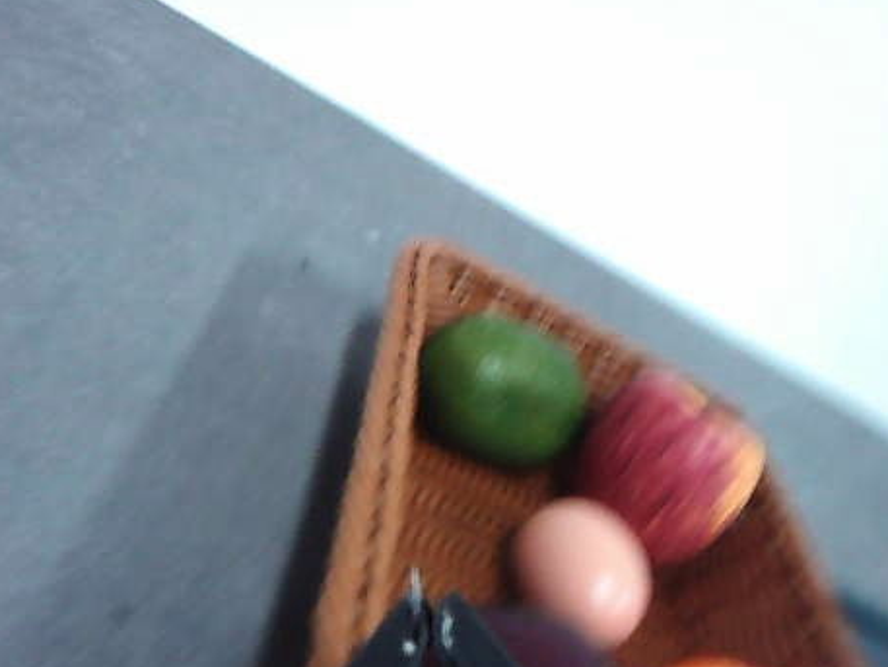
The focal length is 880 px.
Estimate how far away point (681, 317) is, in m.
0.764
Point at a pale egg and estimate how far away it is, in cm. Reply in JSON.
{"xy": [585, 570], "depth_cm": 29.9}
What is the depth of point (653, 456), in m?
0.352
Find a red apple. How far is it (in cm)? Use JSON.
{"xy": [669, 465], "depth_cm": 34.9}
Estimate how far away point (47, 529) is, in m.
0.254
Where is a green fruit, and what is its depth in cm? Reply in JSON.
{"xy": [500, 387], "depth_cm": 34.7}
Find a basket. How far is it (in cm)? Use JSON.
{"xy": [375, 489], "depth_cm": 23.8}
